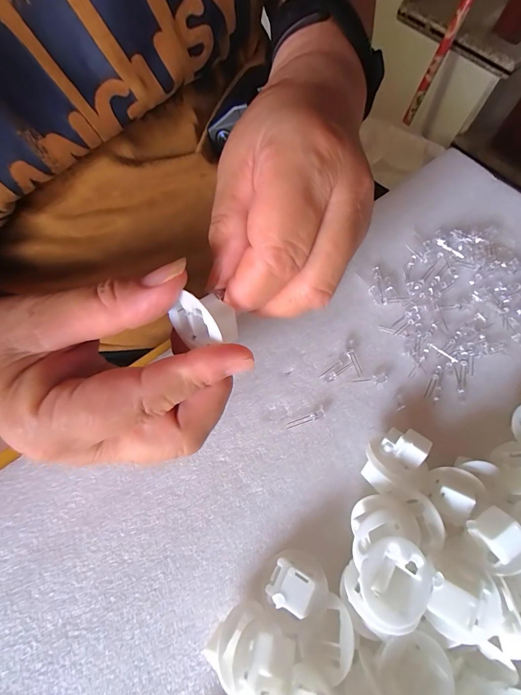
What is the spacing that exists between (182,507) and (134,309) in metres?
0.121

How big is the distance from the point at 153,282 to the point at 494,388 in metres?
0.219

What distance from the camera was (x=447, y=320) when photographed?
0.238 meters

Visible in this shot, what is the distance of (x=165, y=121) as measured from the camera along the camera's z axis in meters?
0.193

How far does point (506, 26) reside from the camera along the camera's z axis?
0.655 metres

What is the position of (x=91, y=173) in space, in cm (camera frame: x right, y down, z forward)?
(-9.0, -9.3, 18.2)

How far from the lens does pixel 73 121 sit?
157 mm

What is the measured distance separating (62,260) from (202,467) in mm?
151

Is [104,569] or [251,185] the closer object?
[251,185]

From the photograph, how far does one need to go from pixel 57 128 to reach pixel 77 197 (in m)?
0.040

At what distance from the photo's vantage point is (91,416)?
0.378ft

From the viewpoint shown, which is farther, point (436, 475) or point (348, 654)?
point (436, 475)

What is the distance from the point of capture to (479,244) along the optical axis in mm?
261

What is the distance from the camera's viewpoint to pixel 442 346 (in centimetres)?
23.0

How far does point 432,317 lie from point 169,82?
211mm

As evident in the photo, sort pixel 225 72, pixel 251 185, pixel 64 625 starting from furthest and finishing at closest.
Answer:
1. pixel 225 72
2. pixel 64 625
3. pixel 251 185

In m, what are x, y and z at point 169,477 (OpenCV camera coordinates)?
(-0.052, 0.074, 0.194)

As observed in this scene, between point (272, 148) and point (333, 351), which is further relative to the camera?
point (333, 351)

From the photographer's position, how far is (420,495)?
174 mm

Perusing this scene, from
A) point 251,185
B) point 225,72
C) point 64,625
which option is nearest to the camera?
point 251,185

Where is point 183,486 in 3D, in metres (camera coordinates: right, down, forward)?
(-0.044, 0.078, 0.193)

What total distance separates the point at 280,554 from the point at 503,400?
0.551ft

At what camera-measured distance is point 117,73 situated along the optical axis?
15.6cm
